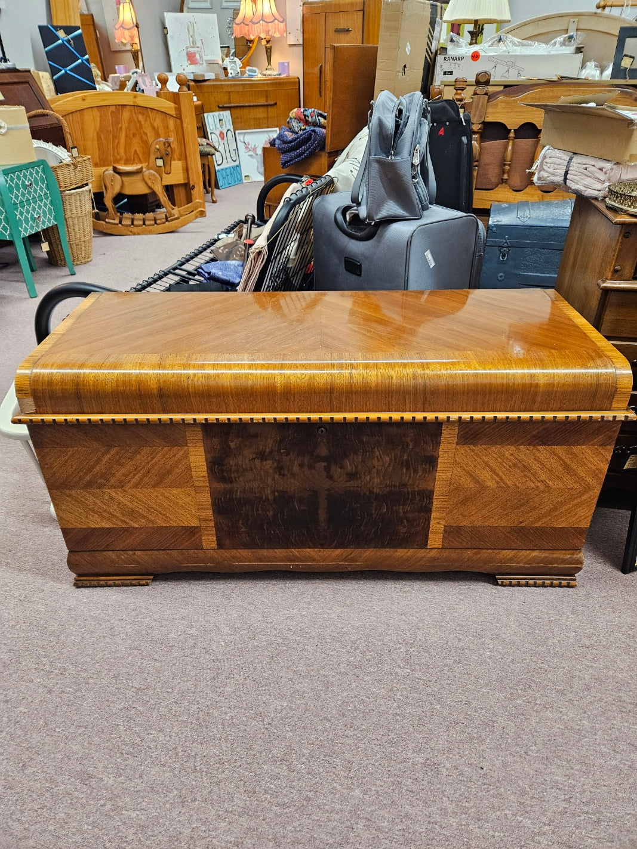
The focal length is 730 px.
1. What's the camera depth reading for the gray suitcase near <394, 250>?
1.96 m.
2. Say which is nearer to the lens: the black rolling suitcase near <451, 156> or the spot at pixel <317, 606>.
The spot at pixel <317, 606>.
3. Where along the depth axis is the cardboard box near <505, 65>, counting from the camera?
2.85 m.
4. Which has the lower depth value, the wooden rocking horse or the gray backpack?
The gray backpack.
